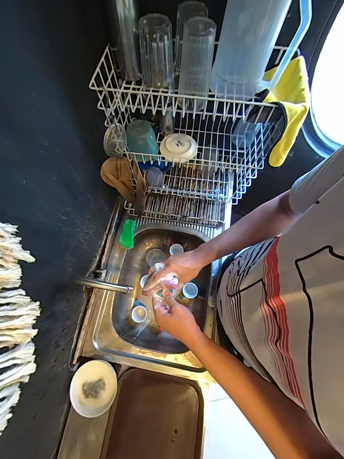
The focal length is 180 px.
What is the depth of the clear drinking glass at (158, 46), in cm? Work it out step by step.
Edges: (154, 13), (158, 88)
Physical size across the view ≈ 17.6 cm
Size in pixels = sqrt((158 - 154)^2 + (88 - 13)^2) = 75 px
Depth = focal length * physical size / size in pixels = 180 * 17.6 / 75 = 42.2 cm
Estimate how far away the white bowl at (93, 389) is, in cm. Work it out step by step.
Edges: (93, 360), (93, 418)
Physical size across the view ≈ 19.7 cm
Size in pixels = 418 - 360 = 58 px
Depth = focal length * physical size / size in pixels = 180 * 19.7 / 58 = 61.1 cm
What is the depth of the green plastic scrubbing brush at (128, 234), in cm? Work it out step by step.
Edges: (129, 218), (126, 249)
Physical size across the view ≈ 12.8 cm
Size in pixels = sqrt((129 - 126)^2 + (249 - 218)^2) = 31 px
Depth = focal length * physical size / size in pixels = 180 * 12.8 / 31 = 74.3 cm
